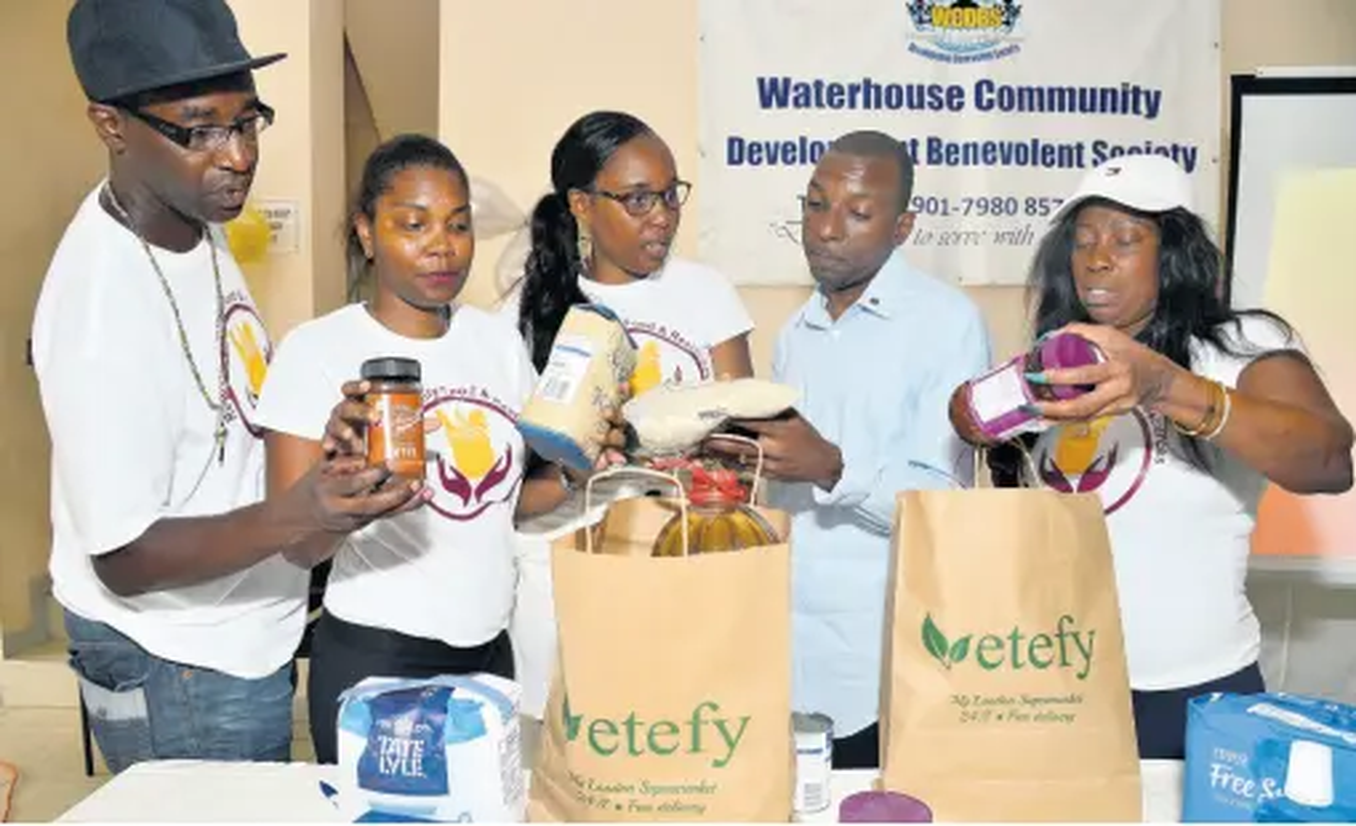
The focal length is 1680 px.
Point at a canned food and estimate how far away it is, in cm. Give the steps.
Position in the image: (813, 760)
Endpoints: (813, 715), (813, 811)
Span in pixels = 811 − 715 = 96 px
Actual span ≈ 9.4 cm
Distance from the camera = focal length × actual span / span in pixels = 1680 × 9.4 / 96 = 164.5 cm
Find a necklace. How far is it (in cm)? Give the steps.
Position in the image: (185, 334)
Endpoints: (107, 185), (225, 459)
Span in pixels = √((225 − 107)² + (459 − 185)²) = 298 px
Actual span ≈ 34.0 cm
Distance from the camera = focal length × actual span / span in pixels = 1680 × 34.0 / 298 = 191.7 cm
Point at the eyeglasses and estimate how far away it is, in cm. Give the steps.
Position in the image: (209, 131)
Endpoints: (129, 113), (273, 121)
Span in pixels = √((273 − 129)² + (121 − 113)²) = 144 px
Actual span ≈ 16.0 cm
Distance from the camera = focal length × actual span / span in pixels = 1680 × 16.0 / 144 = 186.7 cm
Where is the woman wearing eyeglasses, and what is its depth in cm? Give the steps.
Position in the image: (632, 283)
Endpoints: (536, 710), (643, 123)
Span in pixels = √((643 − 536)² + (710 − 123)²) = 597 px
Actual span ≈ 81.0 cm
Distance from the camera = focal length × actual span / span in pixels = 1680 × 81.0 / 597 = 227.9 cm
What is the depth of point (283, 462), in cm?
185.8
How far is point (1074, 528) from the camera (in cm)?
166.4
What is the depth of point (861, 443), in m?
2.25
